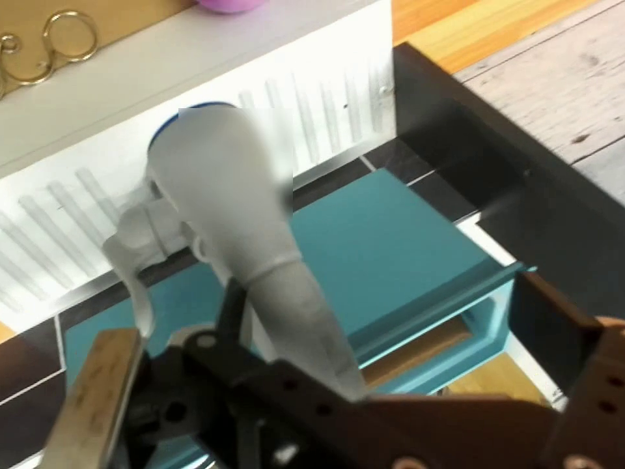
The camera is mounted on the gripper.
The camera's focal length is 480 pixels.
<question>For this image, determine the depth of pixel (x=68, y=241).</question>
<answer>The range from the camera to pixel (x=68, y=241) is 30.8 cm.</answer>
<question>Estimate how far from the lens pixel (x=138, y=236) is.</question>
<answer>The photo places pixel (x=138, y=236) at a depth of 27.5 cm.</answer>
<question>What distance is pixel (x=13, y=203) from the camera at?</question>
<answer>The range from the camera to pixel (x=13, y=203) is 27.6 cm.</answer>
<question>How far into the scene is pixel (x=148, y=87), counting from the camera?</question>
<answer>Pixel (x=148, y=87) sits 28.0 cm from the camera.</answer>
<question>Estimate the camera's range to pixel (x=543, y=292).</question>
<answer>Pixel (x=543, y=292) is at a depth of 14.2 cm.</answer>
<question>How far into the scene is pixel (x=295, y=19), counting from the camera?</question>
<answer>From where the picture was taken, pixel (x=295, y=19) is about 28.9 cm away.</answer>
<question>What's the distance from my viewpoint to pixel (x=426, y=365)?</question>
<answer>Along the camera's viewing axis, pixel (x=426, y=365) is 30.6 cm out.</answer>
